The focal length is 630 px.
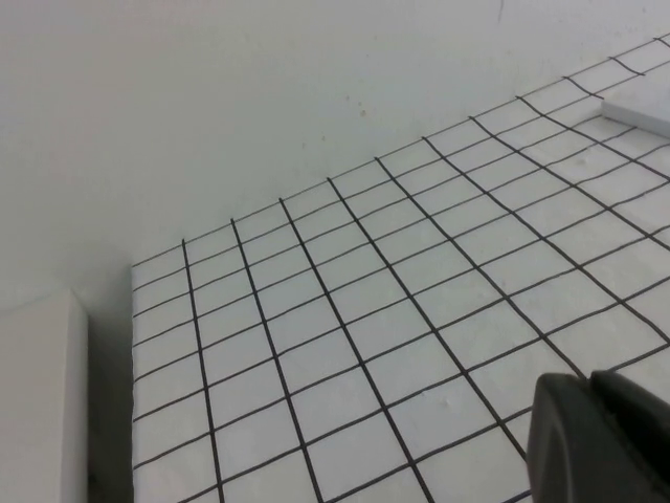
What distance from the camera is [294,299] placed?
1.564 feet

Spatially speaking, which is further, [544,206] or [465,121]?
[465,121]

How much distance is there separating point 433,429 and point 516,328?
0.278ft

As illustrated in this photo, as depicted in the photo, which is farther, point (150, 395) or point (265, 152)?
point (265, 152)

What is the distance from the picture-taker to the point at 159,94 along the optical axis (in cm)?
54.0

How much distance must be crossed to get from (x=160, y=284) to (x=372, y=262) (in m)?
0.20

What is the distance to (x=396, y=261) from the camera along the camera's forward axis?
474mm

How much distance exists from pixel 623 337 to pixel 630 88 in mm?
311

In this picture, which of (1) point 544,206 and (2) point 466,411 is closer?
(2) point 466,411

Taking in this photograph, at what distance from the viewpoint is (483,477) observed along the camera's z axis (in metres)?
0.31

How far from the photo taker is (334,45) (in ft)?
1.84

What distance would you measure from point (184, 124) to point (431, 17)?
0.24m

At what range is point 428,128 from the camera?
63.1 centimetres

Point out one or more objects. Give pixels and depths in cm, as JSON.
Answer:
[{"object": "white block", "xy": [42, 398], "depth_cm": 48.0}, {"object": "tabletop", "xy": [366, 315], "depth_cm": 43.5}]

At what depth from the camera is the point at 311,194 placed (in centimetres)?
60.8

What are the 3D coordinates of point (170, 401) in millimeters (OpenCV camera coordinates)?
(-107, 94, 422)

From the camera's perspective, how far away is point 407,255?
1.564ft

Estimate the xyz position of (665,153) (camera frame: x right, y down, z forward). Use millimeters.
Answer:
(254, -81, 484)
